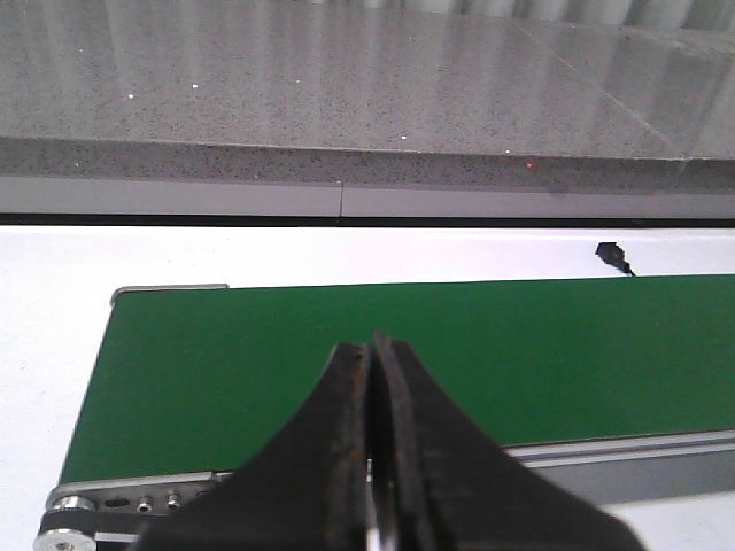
(1) the depth at the point at [505, 162]?
Solution: ~593 millimetres.
(2) The point at [613, 35] from the point at [221, 133], distance?
Solution: ~855 millimetres.
(3) what's the real distance the point at [505, 162] to the point at [100, 326]
Solution: ~417 millimetres.
